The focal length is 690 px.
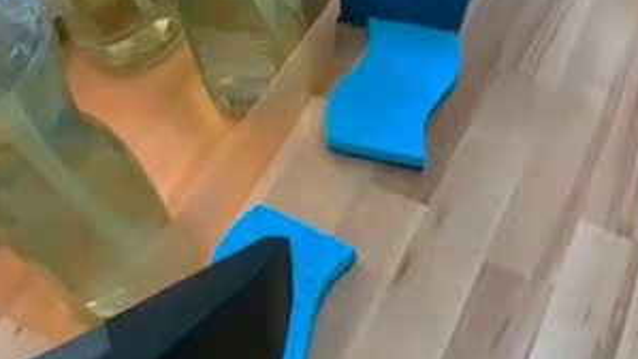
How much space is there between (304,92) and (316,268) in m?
0.119

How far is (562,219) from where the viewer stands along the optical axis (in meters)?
0.407

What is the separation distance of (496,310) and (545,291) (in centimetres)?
3.2

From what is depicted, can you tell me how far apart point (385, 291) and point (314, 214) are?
2.56 inches

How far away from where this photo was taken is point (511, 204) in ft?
1.364

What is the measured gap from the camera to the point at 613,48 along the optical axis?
0.471m

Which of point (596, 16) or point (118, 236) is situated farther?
point (596, 16)

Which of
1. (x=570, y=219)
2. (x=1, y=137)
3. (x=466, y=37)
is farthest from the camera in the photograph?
(x=466, y=37)

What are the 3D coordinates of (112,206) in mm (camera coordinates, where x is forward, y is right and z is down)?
(328, -88, 11)

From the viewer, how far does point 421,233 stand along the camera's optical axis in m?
0.412

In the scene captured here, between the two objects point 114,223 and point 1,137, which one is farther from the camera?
point 114,223

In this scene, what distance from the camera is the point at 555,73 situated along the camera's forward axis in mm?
464

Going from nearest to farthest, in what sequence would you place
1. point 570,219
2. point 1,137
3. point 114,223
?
point 1,137
point 114,223
point 570,219

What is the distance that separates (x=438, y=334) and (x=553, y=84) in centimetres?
19.6

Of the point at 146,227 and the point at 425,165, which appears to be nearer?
the point at 146,227

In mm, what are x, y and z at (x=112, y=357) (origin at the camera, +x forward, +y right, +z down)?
(73, -20, 17)

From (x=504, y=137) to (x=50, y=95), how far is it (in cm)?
27.5

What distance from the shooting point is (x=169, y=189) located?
0.442 meters

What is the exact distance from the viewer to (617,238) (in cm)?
39.8

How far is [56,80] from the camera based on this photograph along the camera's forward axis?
27.2cm

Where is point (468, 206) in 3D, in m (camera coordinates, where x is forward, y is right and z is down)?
(0.419, 0.092, 0.017)

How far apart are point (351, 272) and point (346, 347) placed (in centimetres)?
4.3

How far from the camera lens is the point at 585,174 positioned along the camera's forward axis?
42.1 centimetres
